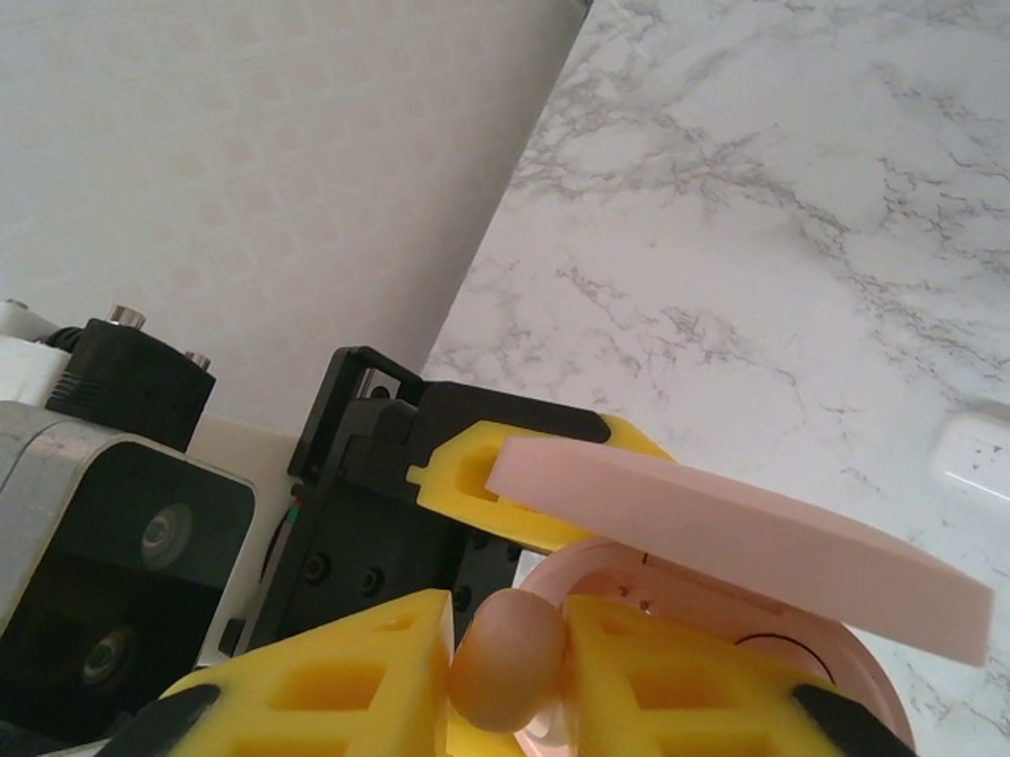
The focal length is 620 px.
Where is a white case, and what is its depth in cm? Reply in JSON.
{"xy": [971, 453], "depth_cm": 32.9}
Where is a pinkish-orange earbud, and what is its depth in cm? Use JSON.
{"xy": [505, 660], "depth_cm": 8.1}
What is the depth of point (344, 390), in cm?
15.0
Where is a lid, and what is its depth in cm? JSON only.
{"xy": [742, 530], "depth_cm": 6.0}
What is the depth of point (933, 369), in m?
0.370
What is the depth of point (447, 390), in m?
0.127
